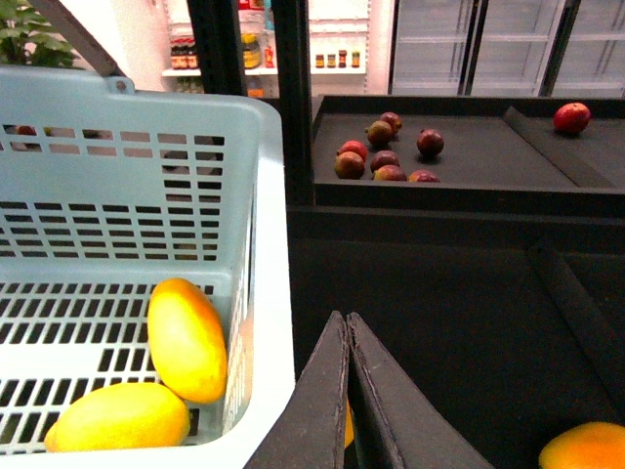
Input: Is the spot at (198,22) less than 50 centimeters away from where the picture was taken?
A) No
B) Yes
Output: A) No
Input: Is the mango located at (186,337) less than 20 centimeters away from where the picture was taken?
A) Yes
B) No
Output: B) No
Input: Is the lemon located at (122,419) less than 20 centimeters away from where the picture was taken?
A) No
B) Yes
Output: A) No
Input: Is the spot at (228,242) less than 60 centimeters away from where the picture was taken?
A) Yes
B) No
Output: A) Yes
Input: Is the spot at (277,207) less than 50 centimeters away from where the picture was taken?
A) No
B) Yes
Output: B) Yes
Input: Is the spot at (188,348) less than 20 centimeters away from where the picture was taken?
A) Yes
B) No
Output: B) No
